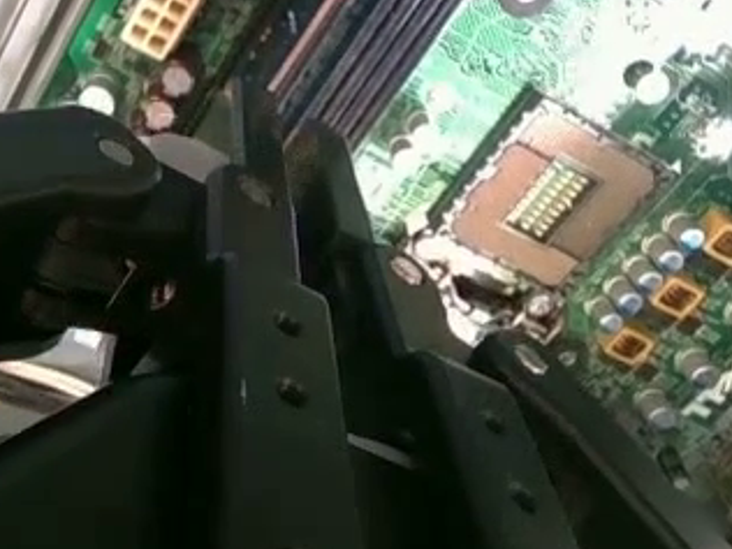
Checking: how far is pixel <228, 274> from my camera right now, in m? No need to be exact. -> The range from the camera to pixel <228, 274> is 0.10 m.
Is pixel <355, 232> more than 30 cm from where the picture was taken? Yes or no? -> no
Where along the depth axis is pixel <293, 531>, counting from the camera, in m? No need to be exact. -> The camera sees pixel <293, 531> at a depth of 0.07 m.
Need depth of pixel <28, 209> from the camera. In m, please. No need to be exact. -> Relative to the camera, pixel <28, 209> sits at a depth of 0.09 m.
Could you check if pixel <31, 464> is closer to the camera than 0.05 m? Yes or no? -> no
